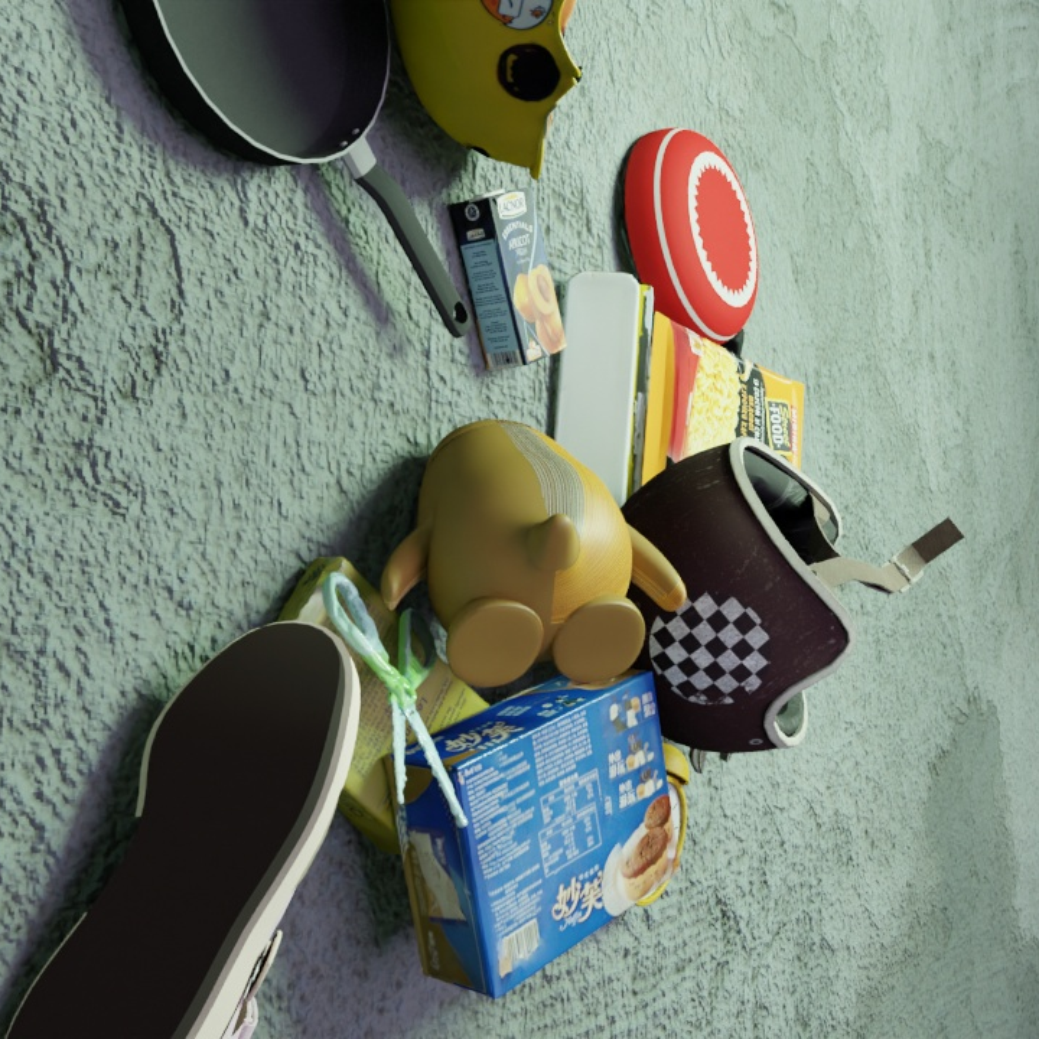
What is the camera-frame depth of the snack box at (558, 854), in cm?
89.4
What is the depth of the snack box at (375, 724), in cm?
85.4
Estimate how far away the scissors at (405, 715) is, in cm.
79.0
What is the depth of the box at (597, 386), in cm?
111.4
